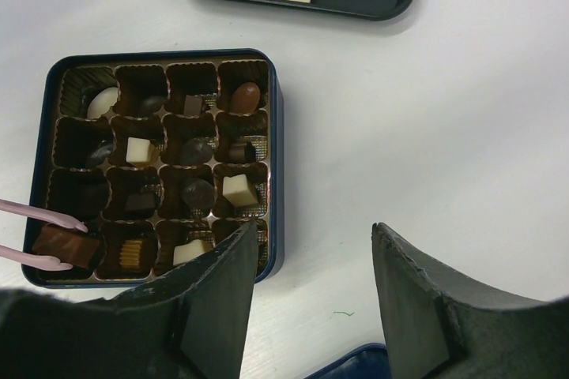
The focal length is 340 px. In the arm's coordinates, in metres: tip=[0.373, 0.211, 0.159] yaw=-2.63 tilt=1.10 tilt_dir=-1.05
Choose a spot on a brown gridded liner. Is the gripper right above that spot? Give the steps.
Brown gridded liner: at (178, 224)
Going straight down, the gripper lands at: (317, 245)
Error right in the picture ≈ -0.110 m
Error up in the picture ≈ 0.015 m
Picture right, in the arm's axes = (cos(yaw), sin(yaw)) = (cos(-2.63), sin(-2.63)) = (-0.872, -0.490)
Picture up, in the arm's axes = (-sin(yaw), cos(yaw)) = (0.490, -0.872)
Move = error right × picture right + error up × picture up = -0.110 × (-0.872, -0.490) + 0.015 × (0.490, -0.872) = (0.103, 0.041) m
New position = tip + move = (0.373, 0.211) + (0.103, 0.041) = (0.476, 0.252) m
Length of the move = √(0.103² + 0.041²) = 0.111 m
Lined up (within 0.02 m)? 0.111 ≥ 0.02, so no
